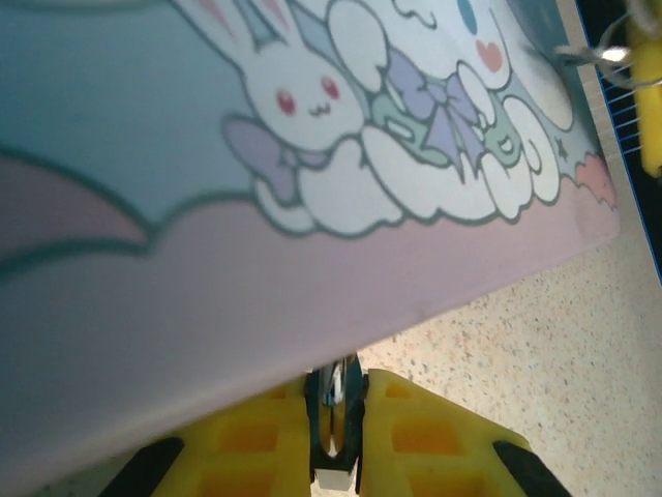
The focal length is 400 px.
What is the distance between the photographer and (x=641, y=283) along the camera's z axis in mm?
415

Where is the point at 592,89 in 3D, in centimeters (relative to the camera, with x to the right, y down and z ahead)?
(31.5, -19.1, 48.1)

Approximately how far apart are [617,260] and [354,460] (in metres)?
0.401

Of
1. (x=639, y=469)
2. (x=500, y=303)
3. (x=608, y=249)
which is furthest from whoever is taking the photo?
(x=608, y=249)

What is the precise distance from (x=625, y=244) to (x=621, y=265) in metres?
0.044

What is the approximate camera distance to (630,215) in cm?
45.2

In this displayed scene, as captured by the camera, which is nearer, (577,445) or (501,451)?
(501,451)

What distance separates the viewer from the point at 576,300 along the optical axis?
280mm

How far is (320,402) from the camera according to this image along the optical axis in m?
0.071

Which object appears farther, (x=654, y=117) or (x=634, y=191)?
(x=634, y=191)

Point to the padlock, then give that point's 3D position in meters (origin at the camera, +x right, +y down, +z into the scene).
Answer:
(333, 411), at (0.000, 0.029, 0.071)

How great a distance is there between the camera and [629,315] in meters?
0.357

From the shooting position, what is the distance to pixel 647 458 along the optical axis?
29.9 centimetres

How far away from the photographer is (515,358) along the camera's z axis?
20.5 centimetres

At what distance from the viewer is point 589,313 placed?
291 millimetres

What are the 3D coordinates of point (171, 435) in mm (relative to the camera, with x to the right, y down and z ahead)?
(-25, 30, 63)

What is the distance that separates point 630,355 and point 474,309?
23.9cm

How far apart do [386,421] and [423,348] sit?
95 millimetres

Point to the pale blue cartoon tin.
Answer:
(208, 156)
